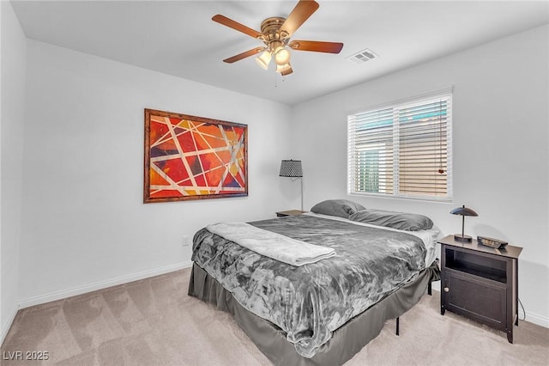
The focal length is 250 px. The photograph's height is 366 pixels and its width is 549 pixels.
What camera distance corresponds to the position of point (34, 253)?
96.3 inches

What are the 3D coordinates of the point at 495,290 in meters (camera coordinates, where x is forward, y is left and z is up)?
(1.99, -1.78, -0.87)

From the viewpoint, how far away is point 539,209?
7.16ft

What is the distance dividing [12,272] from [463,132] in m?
4.54

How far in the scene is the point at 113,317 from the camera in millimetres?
2215

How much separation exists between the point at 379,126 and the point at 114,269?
3.81m

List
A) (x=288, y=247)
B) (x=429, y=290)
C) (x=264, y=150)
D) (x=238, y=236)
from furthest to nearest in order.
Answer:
1. (x=264, y=150)
2. (x=429, y=290)
3. (x=238, y=236)
4. (x=288, y=247)

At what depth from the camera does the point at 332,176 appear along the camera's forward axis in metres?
4.00

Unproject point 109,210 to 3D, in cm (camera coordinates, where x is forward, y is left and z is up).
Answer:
(285, 190, -32)

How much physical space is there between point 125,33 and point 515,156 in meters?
3.81

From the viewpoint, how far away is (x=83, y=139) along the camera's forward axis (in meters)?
2.68

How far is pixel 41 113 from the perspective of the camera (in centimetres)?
245

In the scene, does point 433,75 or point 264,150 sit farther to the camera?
point 264,150

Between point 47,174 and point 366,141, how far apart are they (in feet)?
12.6

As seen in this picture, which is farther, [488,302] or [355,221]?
[355,221]

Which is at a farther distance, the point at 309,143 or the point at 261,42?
the point at 309,143

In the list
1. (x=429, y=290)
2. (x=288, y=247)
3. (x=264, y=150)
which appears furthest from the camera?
(x=264, y=150)

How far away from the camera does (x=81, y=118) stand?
2670mm

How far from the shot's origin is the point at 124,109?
2.94 m

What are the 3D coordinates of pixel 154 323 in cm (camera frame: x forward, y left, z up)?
(212, 103, -120)

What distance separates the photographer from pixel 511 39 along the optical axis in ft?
7.59

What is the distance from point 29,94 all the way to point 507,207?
4.72m

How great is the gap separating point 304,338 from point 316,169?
3.12m
